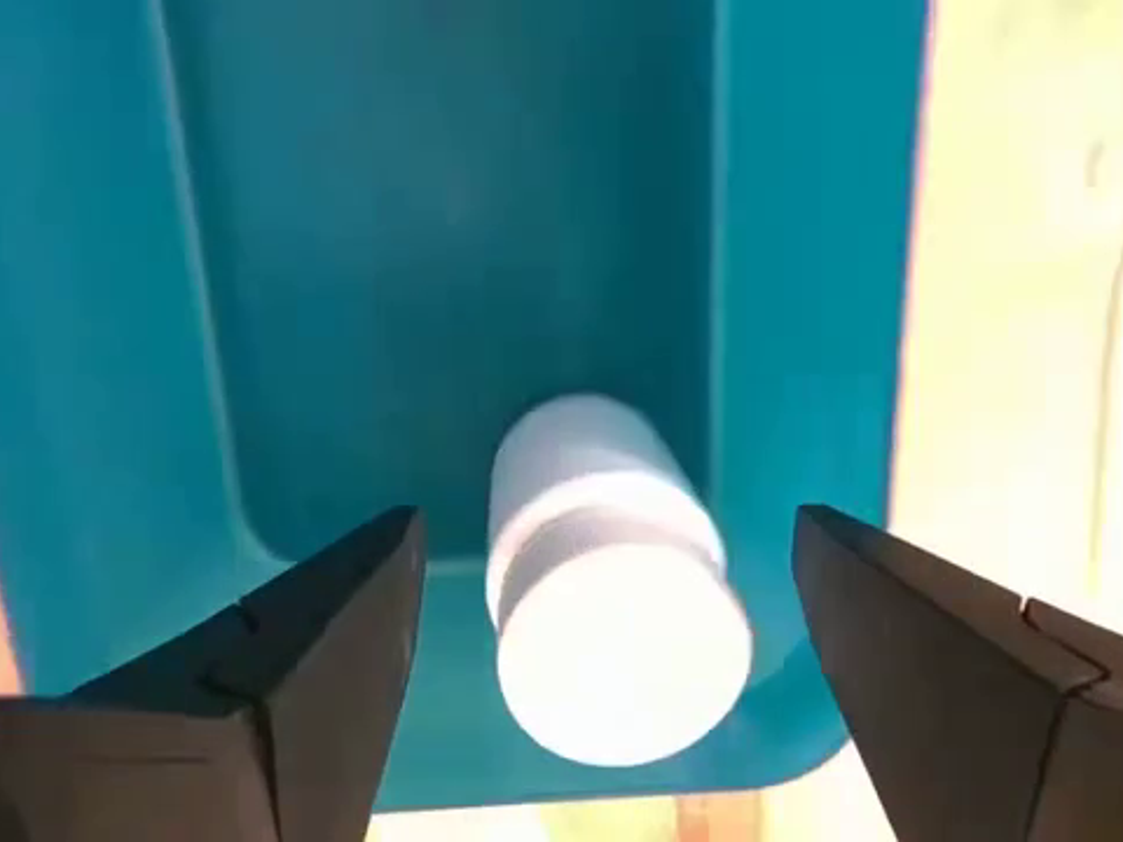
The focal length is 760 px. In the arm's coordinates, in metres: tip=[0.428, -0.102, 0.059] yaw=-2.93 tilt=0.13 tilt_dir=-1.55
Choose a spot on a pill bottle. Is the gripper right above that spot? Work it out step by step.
Pill bottle: at (604, 585)
Where the gripper would land: (628, 546)
Error right in the picture ~ -0.004 m
Error up in the picture ~ -0.002 m
Picture right, in the arm's axes = (cos(yaw), sin(yaw)) = (cos(-2.93), sin(-2.93)) = (-0.978, -0.210)
Picture up, in the arm's axes = (-sin(yaw), cos(yaw)) = (0.210, -0.978)
Move = error right * picture right + error up * picture up = -0.004 * (-0.978, -0.210) + (-0.002) * (0.210, -0.978) = (0.003, 0.003) m
Goal = tip + move = (0.428, -0.102) + (0.003, 0.003) = (0.431, -0.099) m
Distance to move = sqrt(0.003**2 + 0.003**2) = 0.004 m
Lined up (within 0.02 m)? 0.004 < 0.02, so yes
